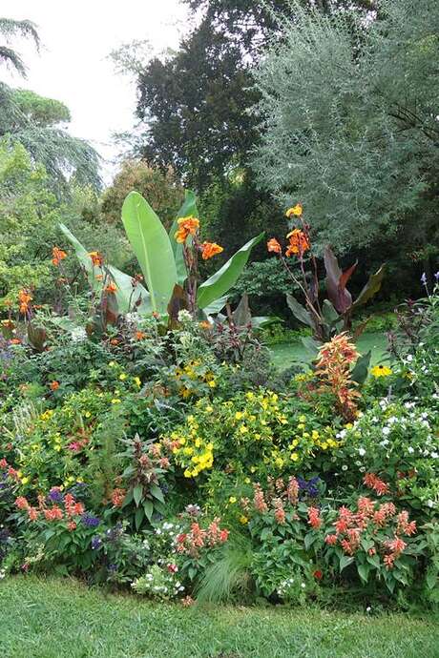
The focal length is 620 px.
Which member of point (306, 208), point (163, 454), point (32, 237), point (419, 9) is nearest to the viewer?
point (163, 454)

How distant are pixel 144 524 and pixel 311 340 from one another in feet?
5.39

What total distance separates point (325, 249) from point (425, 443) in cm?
181

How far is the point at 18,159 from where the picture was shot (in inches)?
483

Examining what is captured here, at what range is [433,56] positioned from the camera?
9.34 m

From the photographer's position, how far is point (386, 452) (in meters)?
2.80

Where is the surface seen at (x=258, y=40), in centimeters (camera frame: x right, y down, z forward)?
(109, -810, 1745)

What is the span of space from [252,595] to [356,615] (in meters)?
0.46

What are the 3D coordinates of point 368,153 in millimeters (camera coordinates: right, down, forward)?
(2487, -2932, 10352)

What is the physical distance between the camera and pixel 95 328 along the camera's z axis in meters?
4.68

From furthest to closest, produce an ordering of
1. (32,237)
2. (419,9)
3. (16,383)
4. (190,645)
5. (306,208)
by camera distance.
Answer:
(32,237), (306,208), (419,9), (16,383), (190,645)

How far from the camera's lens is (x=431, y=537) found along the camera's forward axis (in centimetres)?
253

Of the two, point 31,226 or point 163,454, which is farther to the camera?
point 31,226

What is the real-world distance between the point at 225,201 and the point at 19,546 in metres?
14.5

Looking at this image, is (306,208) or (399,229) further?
(399,229)

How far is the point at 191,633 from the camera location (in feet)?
8.13

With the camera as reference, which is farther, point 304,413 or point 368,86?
point 368,86

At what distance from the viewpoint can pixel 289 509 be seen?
2.90 m

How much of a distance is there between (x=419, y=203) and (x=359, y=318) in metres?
3.37

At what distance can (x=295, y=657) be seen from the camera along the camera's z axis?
2262 mm

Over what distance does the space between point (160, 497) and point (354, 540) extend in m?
0.96

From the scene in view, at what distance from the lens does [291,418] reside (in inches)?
126

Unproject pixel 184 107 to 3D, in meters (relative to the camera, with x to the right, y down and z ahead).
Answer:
(-0.93, -5.95, 16.67)
